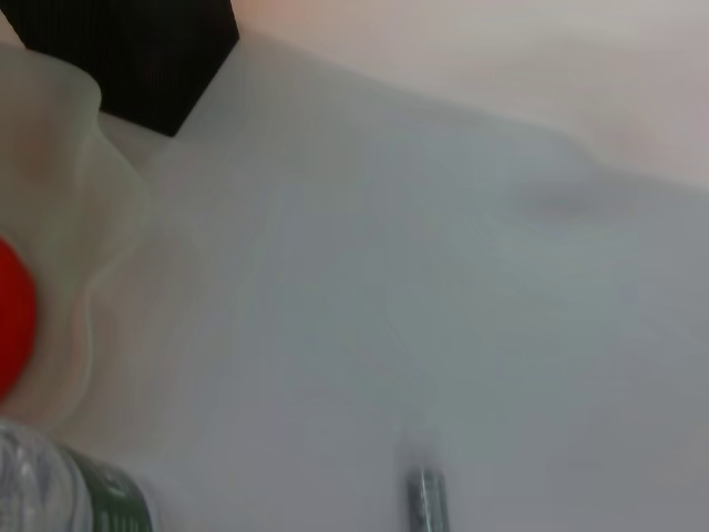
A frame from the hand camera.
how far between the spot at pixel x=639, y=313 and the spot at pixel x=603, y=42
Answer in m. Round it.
0.15 m

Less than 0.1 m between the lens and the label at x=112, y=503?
Nope

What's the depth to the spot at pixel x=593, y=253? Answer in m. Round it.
0.30 m

